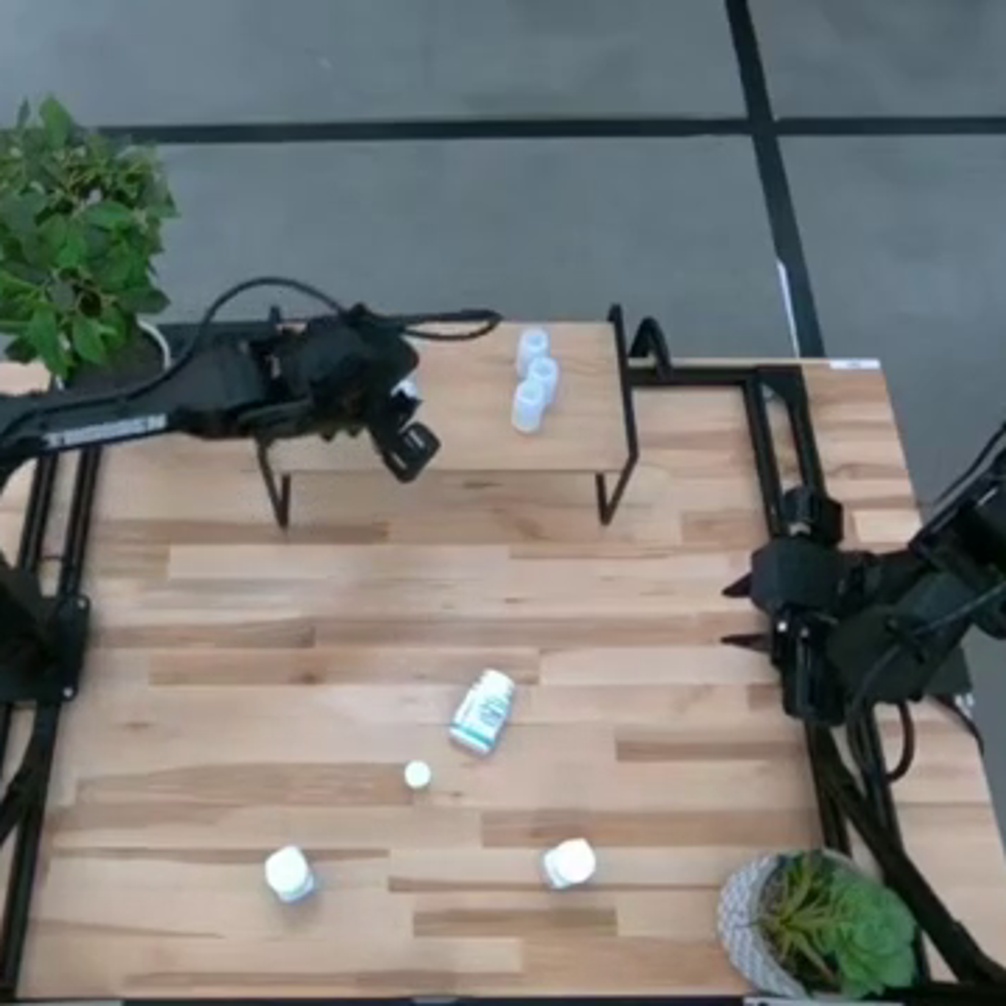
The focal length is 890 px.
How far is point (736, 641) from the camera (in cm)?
72.2
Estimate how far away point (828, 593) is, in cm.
62.7
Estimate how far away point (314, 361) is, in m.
0.736
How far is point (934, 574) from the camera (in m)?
0.560
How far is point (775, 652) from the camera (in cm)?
67.2
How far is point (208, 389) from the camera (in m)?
0.711
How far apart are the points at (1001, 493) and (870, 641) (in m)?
0.118
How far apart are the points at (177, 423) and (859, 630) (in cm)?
51.8
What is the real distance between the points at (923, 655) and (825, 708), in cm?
12.5
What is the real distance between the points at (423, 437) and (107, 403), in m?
0.288
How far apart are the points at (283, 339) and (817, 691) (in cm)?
50.2
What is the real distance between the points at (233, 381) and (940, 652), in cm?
53.0
